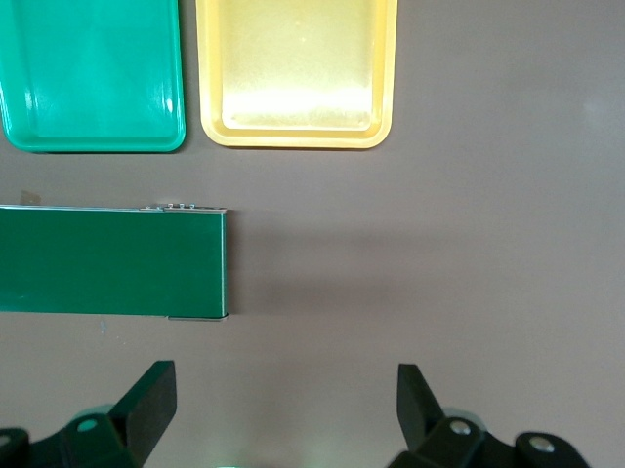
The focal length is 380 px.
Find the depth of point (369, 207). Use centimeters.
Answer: Roughly 57.2 centimetres
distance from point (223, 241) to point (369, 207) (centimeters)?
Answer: Roughly 22.1 centimetres
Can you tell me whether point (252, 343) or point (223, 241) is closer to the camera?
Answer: Point (223, 241)
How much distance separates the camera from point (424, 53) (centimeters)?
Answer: Roughly 53.0 centimetres
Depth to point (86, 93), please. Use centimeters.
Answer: Roughly 53.8 centimetres
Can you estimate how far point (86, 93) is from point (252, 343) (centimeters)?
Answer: Roughly 45.0 centimetres
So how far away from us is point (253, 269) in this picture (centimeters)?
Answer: Roughly 58.8 centimetres
